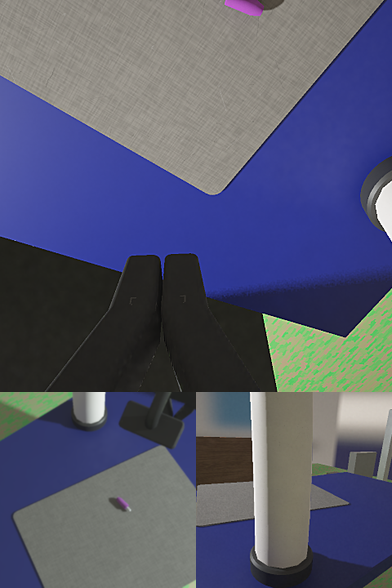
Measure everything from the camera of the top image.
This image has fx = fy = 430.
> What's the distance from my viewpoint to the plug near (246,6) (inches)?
The camera is 13.1 inches from the plug near (246,6).
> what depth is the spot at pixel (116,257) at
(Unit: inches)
Its depth is about 19.3 inches.
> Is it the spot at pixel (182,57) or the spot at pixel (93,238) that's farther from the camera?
The spot at pixel (93,238) is the farther one.
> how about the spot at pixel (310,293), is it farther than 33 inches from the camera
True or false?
false
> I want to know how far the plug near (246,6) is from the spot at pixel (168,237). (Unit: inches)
My estimate is 9.8 inches.
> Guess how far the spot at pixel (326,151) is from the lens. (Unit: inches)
Around 16.6 inches.
